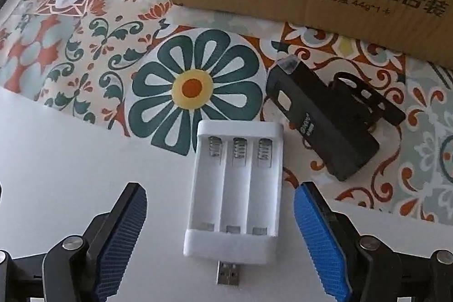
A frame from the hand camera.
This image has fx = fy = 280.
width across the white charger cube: 1.9 inches
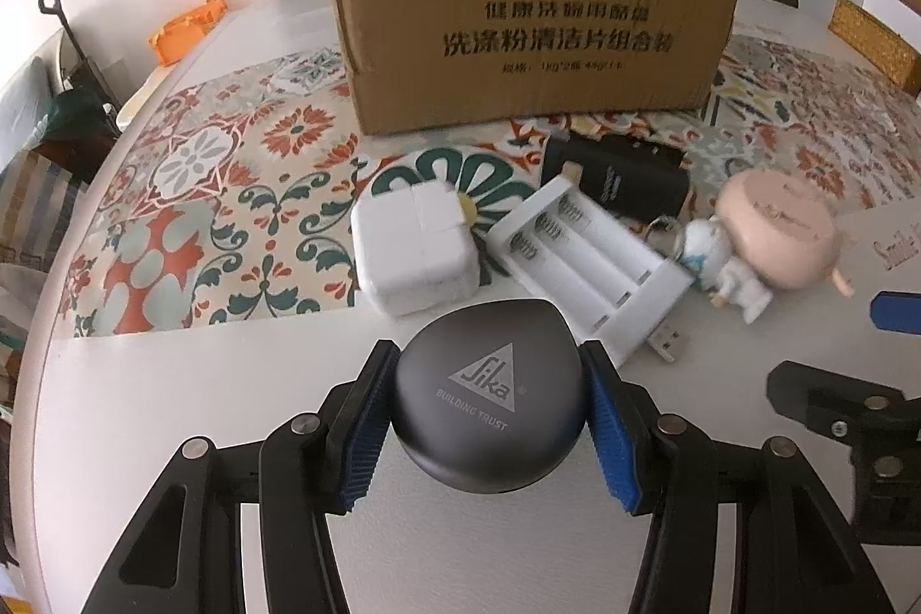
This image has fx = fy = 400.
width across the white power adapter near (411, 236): 1.7 inches
